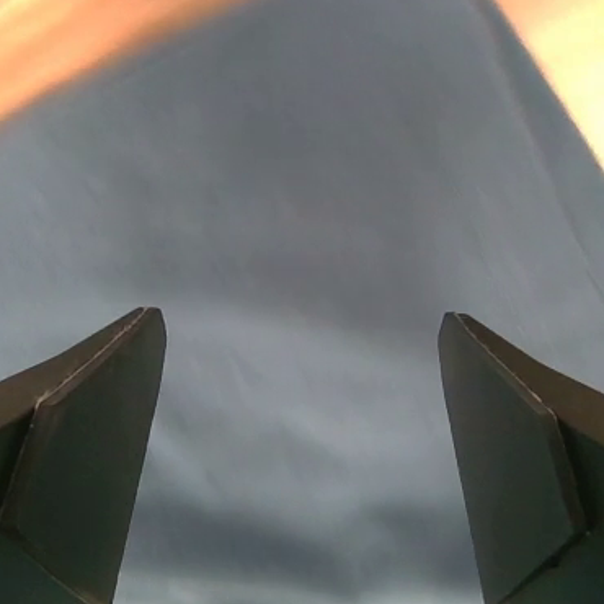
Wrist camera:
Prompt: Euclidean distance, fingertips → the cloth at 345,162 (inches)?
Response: 1.8 inches in a straight line.

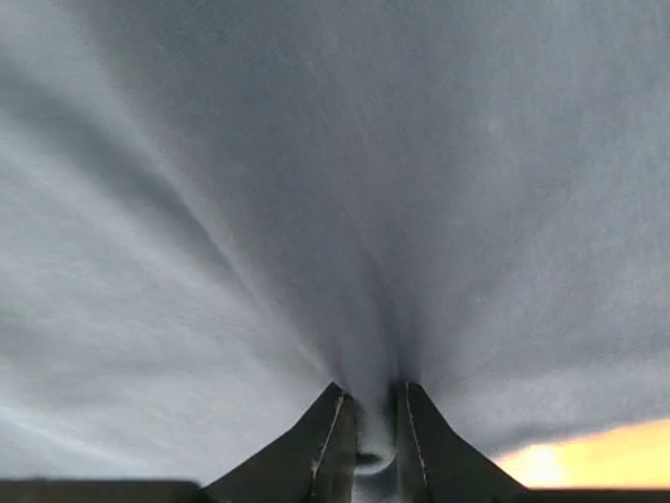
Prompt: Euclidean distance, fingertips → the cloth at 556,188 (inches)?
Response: 2.6 inches in a straight line.

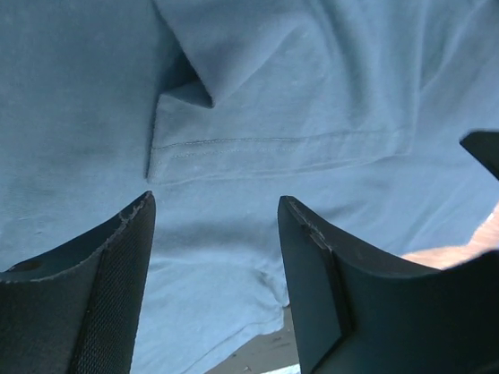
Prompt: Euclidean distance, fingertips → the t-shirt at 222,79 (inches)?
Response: 2.1 inches in a straight line.

